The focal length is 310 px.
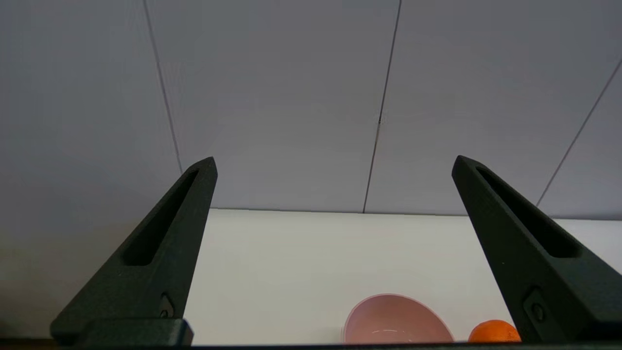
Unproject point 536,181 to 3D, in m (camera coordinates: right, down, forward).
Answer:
(0.484, 0.005, 0.682)

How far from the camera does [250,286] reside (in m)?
0.559

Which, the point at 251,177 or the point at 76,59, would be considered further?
the point at 251,177

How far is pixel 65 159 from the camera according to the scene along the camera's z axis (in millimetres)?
623

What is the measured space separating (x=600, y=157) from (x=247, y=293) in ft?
2.487

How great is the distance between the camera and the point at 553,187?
2.271ft

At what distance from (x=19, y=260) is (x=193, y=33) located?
774 millimetres

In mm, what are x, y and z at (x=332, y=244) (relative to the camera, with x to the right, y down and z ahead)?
(35, 135, 655)

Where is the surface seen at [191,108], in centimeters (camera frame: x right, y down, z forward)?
(-22.6, -12.8, 56.6)

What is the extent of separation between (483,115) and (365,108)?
0.224 metres

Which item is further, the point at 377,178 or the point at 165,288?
the point at 377,178

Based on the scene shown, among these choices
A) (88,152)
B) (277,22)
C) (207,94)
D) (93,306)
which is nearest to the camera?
(93,306)

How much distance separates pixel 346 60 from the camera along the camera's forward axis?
0.519m

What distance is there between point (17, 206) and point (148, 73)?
0.480m

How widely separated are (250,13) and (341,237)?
454mm

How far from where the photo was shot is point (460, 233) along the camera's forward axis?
0.703 m

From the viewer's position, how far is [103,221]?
0.727 m

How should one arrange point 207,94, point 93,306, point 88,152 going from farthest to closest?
point 88,152 > point 207,94 > point 93,306

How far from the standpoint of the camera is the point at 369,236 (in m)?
0.683

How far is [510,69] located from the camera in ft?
1.749

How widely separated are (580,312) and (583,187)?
2.730ft

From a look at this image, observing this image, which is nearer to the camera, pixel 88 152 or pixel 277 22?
pixel 277 22

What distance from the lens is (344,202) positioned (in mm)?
711
